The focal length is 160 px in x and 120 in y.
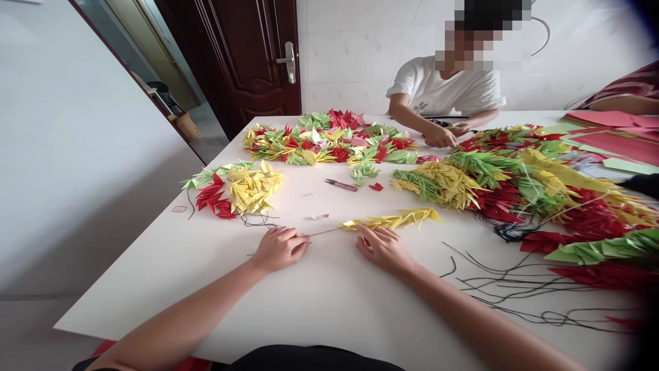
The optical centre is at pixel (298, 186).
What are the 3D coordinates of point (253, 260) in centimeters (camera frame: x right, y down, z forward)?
(-8.6, 18.7, 31.1)

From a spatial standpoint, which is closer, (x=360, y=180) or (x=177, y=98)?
(x=360, y=180)

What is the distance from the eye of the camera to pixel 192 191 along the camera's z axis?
1.755ft

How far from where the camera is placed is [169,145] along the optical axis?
1081 mm

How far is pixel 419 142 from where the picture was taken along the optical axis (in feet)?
2.14

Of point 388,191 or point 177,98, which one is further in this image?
point 177,98

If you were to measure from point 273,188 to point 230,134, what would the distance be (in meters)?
1.98

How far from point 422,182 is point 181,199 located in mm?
713

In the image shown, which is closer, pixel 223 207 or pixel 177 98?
pixel 223 207

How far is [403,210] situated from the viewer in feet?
1.38

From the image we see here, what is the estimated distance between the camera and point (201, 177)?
56.2 centimetres

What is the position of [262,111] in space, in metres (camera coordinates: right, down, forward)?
(-0.392, -1.069, 1.747)

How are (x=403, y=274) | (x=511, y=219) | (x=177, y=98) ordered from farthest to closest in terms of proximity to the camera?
1. (x=177, y=98)
2. (x=511, y=219)
3. (x=403, y=274)

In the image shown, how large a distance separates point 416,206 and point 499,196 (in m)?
0.17

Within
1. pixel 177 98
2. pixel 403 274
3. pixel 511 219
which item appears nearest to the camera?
pixel 403 274

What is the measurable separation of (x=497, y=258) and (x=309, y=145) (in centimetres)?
61.2

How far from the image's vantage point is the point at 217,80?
59.56 inches

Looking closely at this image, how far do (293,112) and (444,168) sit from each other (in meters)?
1.73

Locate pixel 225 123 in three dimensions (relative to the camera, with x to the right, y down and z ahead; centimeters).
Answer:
(-86.8, -98.0, 192.1)

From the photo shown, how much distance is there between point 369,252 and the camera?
12.52 inches

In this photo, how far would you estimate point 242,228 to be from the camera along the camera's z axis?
1.350 ft

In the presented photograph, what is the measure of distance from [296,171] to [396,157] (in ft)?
1.22

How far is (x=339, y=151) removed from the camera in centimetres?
59.1
